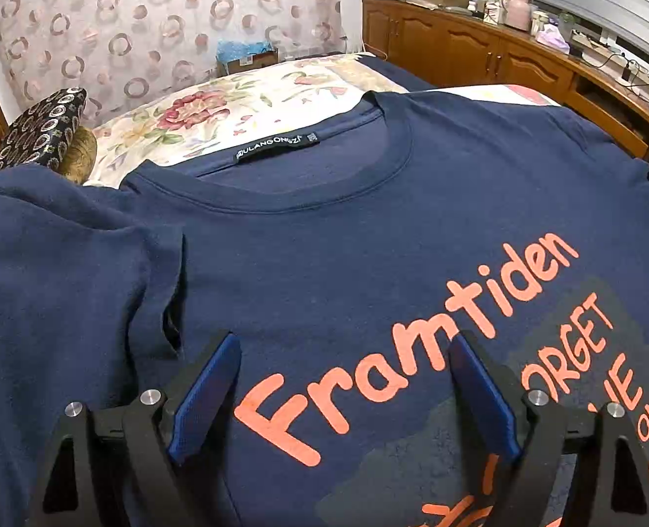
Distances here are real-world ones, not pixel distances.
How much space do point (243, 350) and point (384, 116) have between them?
0.652 ft

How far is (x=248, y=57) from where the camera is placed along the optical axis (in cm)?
133.4

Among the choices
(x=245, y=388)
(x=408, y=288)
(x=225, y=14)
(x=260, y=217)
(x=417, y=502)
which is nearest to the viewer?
(x=417, y=502)

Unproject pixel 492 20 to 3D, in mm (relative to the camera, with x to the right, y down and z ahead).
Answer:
(757, -1136, 907)

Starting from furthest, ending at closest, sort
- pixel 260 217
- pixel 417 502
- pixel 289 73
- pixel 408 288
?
1. pixel 289 73
2. pixel 260 217
3. pixel 408 288
4. pixel 417 502

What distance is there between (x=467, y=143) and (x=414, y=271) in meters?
0.128

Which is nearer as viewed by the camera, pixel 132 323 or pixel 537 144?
pixel 132 323

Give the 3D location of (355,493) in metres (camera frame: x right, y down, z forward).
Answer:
(0.009, 0.080, 0.083)

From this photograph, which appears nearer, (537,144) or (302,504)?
(302,504)

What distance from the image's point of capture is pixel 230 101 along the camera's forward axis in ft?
2.859

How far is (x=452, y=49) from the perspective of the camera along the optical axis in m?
1.137

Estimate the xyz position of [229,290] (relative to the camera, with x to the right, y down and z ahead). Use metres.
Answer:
(-0.043, 0.012, 0.134)

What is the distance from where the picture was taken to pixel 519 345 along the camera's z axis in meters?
0.110

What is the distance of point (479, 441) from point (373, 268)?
89 mm

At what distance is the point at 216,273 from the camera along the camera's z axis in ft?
0.455

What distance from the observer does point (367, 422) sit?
0.099 metres

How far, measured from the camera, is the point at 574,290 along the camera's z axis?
4.84 inches

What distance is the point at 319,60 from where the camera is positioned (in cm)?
109.7

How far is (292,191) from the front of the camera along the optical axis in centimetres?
17.0

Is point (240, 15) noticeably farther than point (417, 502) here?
Yes

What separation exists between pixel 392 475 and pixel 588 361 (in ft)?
0.351

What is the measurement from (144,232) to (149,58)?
1.801 m

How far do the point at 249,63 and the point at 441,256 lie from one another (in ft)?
5.478
